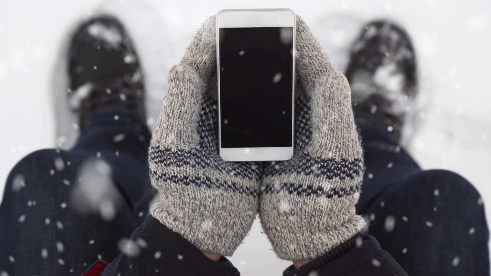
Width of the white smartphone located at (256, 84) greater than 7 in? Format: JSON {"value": false}
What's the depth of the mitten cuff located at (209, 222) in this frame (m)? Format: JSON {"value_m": 0.539}
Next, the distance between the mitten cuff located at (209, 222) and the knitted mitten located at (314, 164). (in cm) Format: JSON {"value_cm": 11.3}
